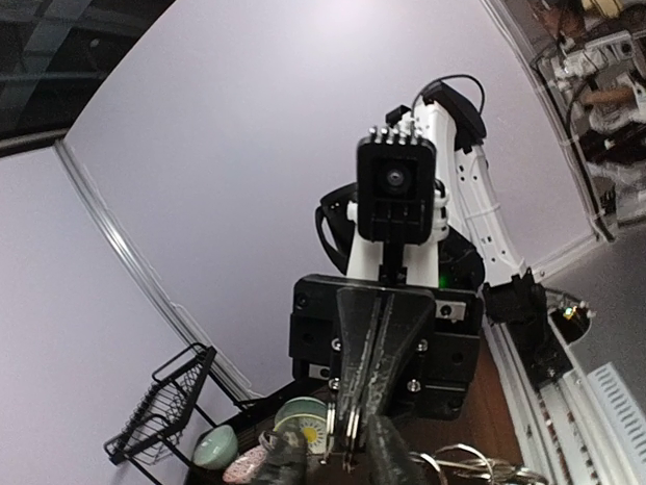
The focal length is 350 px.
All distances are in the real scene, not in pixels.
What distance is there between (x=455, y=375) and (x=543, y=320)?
0.40 m

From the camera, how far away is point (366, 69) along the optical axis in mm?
603

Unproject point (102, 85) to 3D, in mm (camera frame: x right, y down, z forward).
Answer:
(-567, -402, 716)

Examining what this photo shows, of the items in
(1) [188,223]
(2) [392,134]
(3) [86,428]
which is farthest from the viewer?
(1) [188,223]

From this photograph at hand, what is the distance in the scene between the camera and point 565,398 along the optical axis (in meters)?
0.36

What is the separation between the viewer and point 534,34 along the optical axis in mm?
482

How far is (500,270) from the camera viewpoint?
0.43 meters

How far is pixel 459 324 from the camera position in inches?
6.53

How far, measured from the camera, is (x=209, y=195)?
0.76 m

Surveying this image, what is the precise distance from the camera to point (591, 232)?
59.0cm

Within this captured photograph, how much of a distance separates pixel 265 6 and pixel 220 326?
0.78 meters

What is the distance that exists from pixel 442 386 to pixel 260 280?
0.69 meters

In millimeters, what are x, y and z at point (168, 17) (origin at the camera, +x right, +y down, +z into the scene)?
(-352, -507, 627)

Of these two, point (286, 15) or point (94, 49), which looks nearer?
point (286, 15)

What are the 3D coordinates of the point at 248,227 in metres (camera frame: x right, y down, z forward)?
(-0.168, -0.034, 0.774)

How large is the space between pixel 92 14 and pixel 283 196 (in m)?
2.57

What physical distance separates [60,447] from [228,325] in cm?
52.7

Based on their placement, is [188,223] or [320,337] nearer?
[320,337]

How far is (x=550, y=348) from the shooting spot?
1.481ft

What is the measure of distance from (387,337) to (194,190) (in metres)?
0.73

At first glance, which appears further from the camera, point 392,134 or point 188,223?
point 188,223

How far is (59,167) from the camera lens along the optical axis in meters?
0.79

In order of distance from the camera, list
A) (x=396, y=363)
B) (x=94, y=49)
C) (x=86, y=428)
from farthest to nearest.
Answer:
(x=94, y=49), (x=86, y=428), (x=396, y=363)
